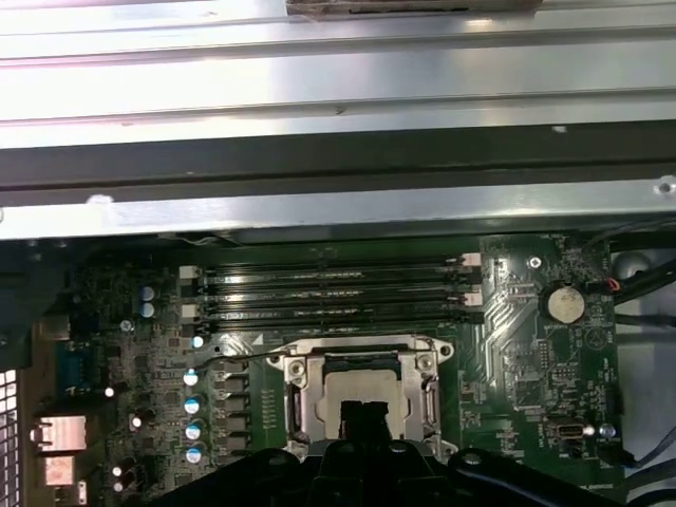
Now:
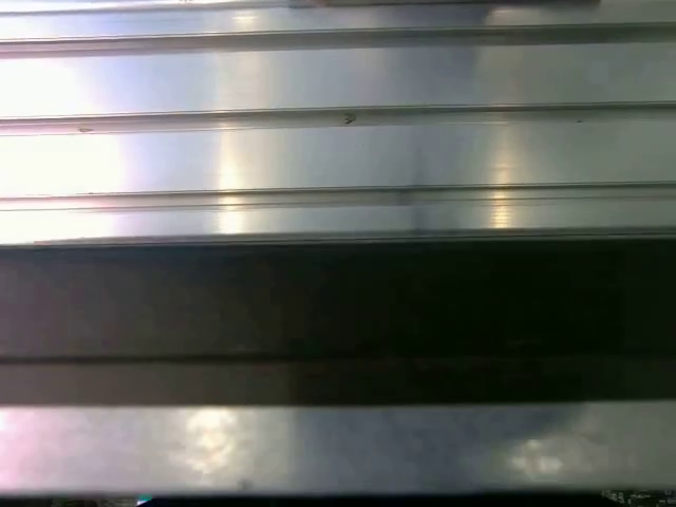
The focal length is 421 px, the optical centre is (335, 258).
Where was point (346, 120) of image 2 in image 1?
[337, 111]
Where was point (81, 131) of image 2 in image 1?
[115, 126]
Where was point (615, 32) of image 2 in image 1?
[550, 36]
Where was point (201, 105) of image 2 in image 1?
[215, 102]
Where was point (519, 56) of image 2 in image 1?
[474, 57]
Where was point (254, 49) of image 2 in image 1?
[257, 55]
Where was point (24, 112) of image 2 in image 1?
[67, 112]
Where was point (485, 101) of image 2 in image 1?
[448, 94]
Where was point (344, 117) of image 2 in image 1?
[335, 109]
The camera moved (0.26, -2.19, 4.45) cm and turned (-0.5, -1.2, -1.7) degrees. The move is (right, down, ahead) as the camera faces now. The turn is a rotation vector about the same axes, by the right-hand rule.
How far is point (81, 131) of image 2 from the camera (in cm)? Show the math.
Same point in image 1: (115, 126)
Lens distortion: small
Corrected for the turn = (115, 126) rotated by (0.5, 1.2, 1.7) degrees = (130, 117)
Parallax in x = 130 - 81 = 49 px
Pixels from centre = 130 - 335 = -205 px
Depth = (focal length × move right - pixels from centre × move ahead) / parallax = (421 × 0.26 - (-205) × 4.45) / 49 = (109.46 - (-912.25)) / 49 = 1021.71 / 49 = 20.9 cm
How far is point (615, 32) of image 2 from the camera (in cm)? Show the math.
Same point in image 1: (550, 36)
Lens distortion: small
Corrected for the turn = (550, 36) rotated by (0.5, 1.2, 1.7) degrees = (569, 35)
Parallax in x = 569 - 615 = -46 px
Pixels from centre = 569 - 335 = 234 px
Depth = (focal length × move right - pixels from centre × move ahead) / parallax = (421 × 0.26 - 234 × 4.45) / (-46) = (109.46 - 1041.3) / (-46) = -931.84 / (-46) = 20.3 cm
